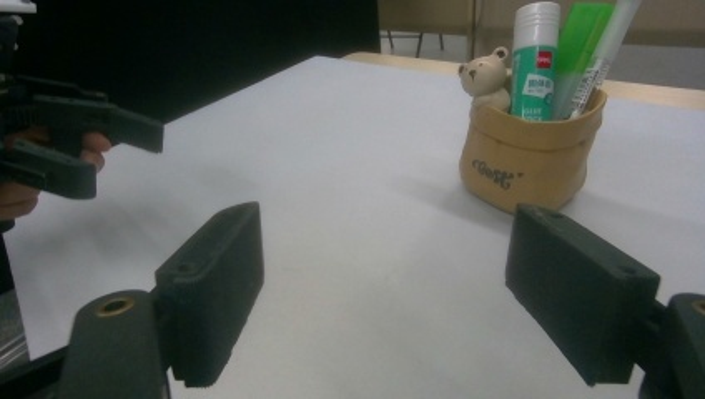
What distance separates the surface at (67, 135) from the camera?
26.0 centimeters

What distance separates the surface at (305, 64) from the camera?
62.1 centimeters

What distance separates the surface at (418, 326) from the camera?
20.4 centimeters

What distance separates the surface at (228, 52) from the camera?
115.1 centimeters

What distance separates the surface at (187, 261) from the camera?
6.9 centimeters

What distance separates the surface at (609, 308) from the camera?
6.6 centimeters

